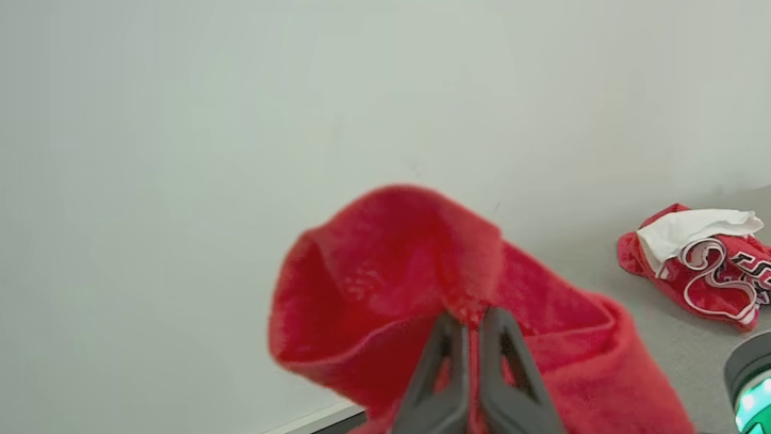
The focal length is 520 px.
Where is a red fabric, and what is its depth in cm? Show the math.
Pixel: (741, 277)
Opposite edges: (693, 312), (719, 236)
Span in the image = sqrt((719 - 693)**2 + (312 - 236)**2) = 80 px
Real span ~ 8.9 cm
Distance from the camera = focal length * real span / span in the image = 520 * 8.9 / 80 = 57.9 cm
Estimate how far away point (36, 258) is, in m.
0.47
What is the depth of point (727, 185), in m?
1.30
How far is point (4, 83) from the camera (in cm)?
39.7
